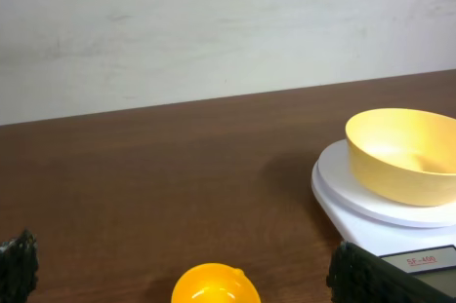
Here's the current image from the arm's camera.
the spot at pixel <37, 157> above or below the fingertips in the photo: above
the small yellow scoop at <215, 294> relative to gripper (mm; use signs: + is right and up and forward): 21, -138, 96
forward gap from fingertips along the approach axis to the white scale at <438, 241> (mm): 131
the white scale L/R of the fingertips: right
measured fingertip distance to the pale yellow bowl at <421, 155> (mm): 342
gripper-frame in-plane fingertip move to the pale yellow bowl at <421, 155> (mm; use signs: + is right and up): 246, -84
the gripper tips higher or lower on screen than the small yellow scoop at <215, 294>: higher
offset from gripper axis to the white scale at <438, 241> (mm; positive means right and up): 211, -117
